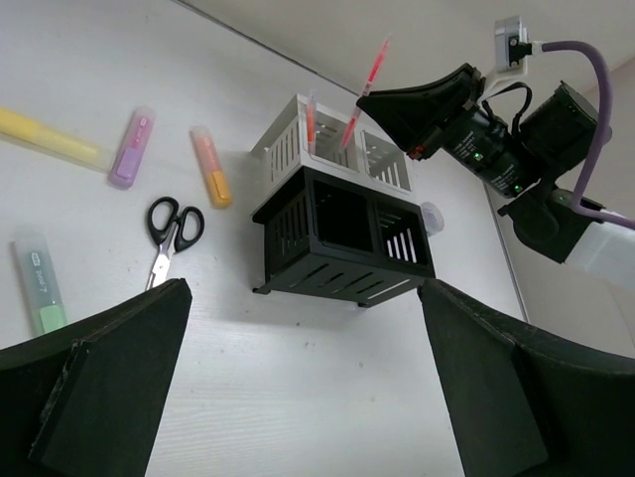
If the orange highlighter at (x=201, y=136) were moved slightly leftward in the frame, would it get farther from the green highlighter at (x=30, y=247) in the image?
no
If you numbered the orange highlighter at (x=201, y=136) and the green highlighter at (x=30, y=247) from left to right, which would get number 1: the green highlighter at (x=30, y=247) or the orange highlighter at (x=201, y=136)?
the green highlighter
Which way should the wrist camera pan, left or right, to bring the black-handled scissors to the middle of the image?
left
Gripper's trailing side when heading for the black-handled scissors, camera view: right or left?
right
